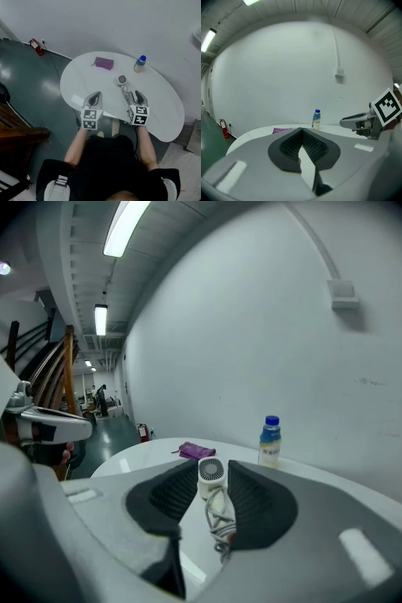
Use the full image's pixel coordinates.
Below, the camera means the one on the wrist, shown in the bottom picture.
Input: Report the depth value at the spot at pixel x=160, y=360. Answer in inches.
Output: 44.7 inches.
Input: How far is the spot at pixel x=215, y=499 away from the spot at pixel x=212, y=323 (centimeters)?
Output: 75.8 centimeters.
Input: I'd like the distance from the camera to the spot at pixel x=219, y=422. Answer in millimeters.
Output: 651 millimeters.
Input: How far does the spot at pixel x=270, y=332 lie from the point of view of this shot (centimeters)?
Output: 37.2 centimeters.
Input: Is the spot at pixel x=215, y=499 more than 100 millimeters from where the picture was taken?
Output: Yes.
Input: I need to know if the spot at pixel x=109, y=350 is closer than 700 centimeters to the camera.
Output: Yes.
